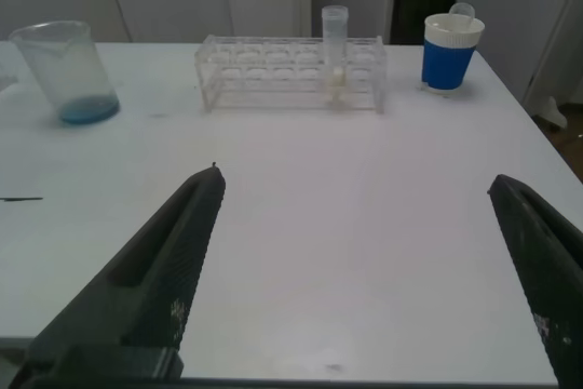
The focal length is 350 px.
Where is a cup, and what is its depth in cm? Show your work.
Pixel: (453, 30)
Edge pixels: (424, 38), (470, 57)
Size in the image = sqrt((470 - 424)**2 + (57 - 38)**2) = 50 px
Actual size ~ 6.8 cm
Distance = focal length * actual size / size in the image = 350 * 6.8 / 50 = 47.6 cm
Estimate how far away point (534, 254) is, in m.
0.093
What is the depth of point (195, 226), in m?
0.103
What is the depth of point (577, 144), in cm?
160.4
